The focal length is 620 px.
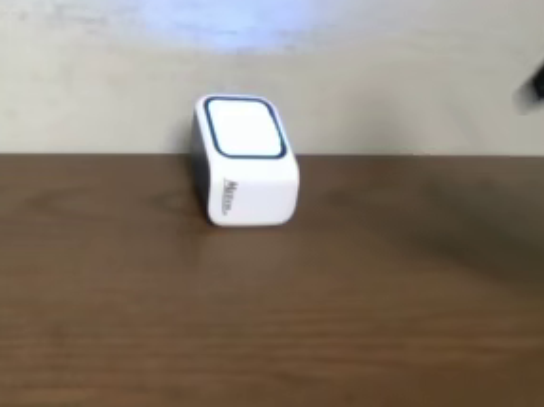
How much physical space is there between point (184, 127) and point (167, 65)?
0.075 metres

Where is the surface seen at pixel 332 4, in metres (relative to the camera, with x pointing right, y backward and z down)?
(0.062, -0.676, -0.210)

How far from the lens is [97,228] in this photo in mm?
551

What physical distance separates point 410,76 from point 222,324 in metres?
0.421

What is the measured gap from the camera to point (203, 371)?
1.399ft

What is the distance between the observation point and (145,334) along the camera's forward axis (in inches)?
17.54

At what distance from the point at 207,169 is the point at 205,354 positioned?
0.656 feet

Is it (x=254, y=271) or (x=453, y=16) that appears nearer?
(x=254, y=271)

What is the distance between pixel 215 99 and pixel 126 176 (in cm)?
12.3

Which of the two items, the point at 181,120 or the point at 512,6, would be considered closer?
the point at 181,120

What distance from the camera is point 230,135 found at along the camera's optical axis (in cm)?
59.6

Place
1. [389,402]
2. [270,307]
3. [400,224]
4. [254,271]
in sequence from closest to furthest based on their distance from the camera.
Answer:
[389,402] < [270,307] < [254,271] < [400,224]

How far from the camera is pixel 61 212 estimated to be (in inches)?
22.06

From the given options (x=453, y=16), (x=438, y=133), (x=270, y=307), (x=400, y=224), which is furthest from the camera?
(x=438, y=133)

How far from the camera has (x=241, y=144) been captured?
58.9cm

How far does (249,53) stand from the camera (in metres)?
0.673

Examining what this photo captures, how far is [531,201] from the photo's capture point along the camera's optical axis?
780 mm

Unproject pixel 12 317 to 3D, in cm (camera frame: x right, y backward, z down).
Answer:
(-19.1, -43.1, 8.3)

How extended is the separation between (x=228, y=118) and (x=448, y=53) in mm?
302

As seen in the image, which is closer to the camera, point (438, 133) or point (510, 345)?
point (510, 345)

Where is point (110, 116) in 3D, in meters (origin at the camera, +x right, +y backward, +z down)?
(-0.174, -0.656, -0.093)

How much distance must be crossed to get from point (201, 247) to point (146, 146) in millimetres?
182

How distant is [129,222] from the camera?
0.567 meters
